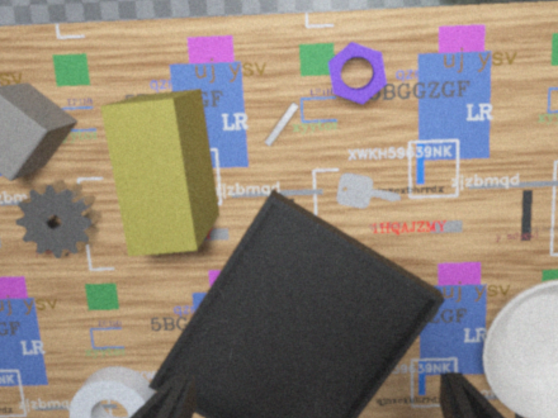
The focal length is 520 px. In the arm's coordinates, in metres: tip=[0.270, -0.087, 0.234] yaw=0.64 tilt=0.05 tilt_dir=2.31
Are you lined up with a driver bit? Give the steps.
Driver bit: pixel (282, 123)
Where the gripper would land: (327, 153)
Gap right in the image ≈ -0.034 m
Gap up in the image ≈ 0.025 m
Image right, in the arm's axes = (cos(yaw), sin(yaw)) = (cos(0.64), sin(0.64)) = (0.802, 0.597)
Image up, in the arm's axes = (-sin(yaw), cos(yaw)) = (-0.597, 0.802)
Move = gap right × image right + gap up × image up = -0.034 × (0.802, 0.597) + 0.025 × (-0.597, 0.802) = (-0.042, 0.000) m
Target = tip + move = (0.270, -0.087) + (-0.042, 0.000) = (0.228, -0.087) m
Distance to move = √((-0.042)² + 0.000²) = 0.042 m
Lined up (within 0.02 m)? 0.042 ≥ 0.02, so no
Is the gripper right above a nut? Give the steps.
Nut: pixel (358, 91)
Where the gripper would land: (327, 153)
Gap right in the image ≈ 0.023 m
Gap up in the image ≈ 0.050 m
Image right, in the arm's axes = (cos(yaw), sin(yaw)) = (cos(0.64), sin(0.64)) = (0.802, 0.597)
Image up, in the arm's axes = (-sin(yaw), cos(yaw)) = (-0.597, 0.802)
Move = gap right × image right + gap up × image up = 0.023 × (0.802, 0.597) + 0.050 × (-0.597, 0.802) = (-0.011, 0.054) m
Target = tip + move = (0.270, -0.087) + (-0.011, 0.054) = (0.259, -0.033) m
Distance to move = √((-0.011)² + 0.054²) = 0.055 m
Lined up (within 0.02 m)? 0.055 ≥ 0.02, so no
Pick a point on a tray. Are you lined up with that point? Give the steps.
Tray: pixel (298, 331)
Where the gripper would land: (327, 153)
Gap right in the image ≈ -0.026 m
Gap up in the image ≈ -0.149 m
Image right, in the arm's axes = (cos(yaw), sin(yaw)) = (cos(0.64), sin(0.64)) = (0.802, 0.597)
Image up, in the arm's axes = (-sin(yaw), cos(yaw)) = (-0.597, 0.802)
Move = gap right × image right + gap up × image up = -0.026 × (0.802, 0.597) + (-0.149) × (-0.597, 0.802) = (0.068, -0.135) m
Target = tip + move = (0.270, -0.087) + (0.068, -0.135) = (0.338, -0.222) m
Distance to move = √(0.068² + (-0.135)²) = 0.151 m
Lined up (within 0.02 m)? 0.151 ≥ 0.02, so no
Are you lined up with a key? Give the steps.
Key: pixel (360, 190)
Where the gripper would land: (327, 153)
Gap right in the image ≈ 0.026 m
Gap up in the image ≈ -0.029 m
Image right, in the arm's axes = (cos(yaw), sin(yaw)) = (cos(0.64), sin(0.64)) = (0.802, 0.597)
Image up, in the arm's axes = (-sin(yaw), cos(yaw)) = (-0.597, 0.802)
Move = gap right × image right + gap up × image up = 0.026 × (0.802, 0.597) + (-0.029) × (-0.597, 0.802) = (0.038, -0.008) m
Target = tip + move = (0.270, -0.087) + (0.038, -0.008) = (0.308, -0.095) m
Distance to move = √(0.038² + (-0.008)²) = 0.039 m
Lined up (within 0.02 m)? 0.039 ≥ 0.02, so no
